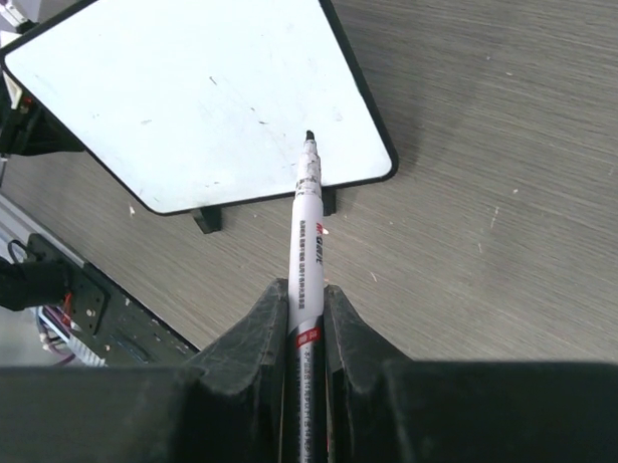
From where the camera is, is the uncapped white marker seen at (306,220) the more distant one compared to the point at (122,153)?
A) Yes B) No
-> B
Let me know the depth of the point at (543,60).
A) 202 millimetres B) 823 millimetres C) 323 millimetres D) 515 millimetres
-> C
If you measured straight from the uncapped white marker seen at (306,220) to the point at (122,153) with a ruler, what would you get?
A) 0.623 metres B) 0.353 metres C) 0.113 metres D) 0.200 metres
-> B
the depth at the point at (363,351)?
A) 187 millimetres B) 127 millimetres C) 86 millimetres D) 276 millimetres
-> C
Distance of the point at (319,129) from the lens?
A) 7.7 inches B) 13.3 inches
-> B
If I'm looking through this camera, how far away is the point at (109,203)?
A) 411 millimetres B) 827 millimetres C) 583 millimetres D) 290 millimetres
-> C
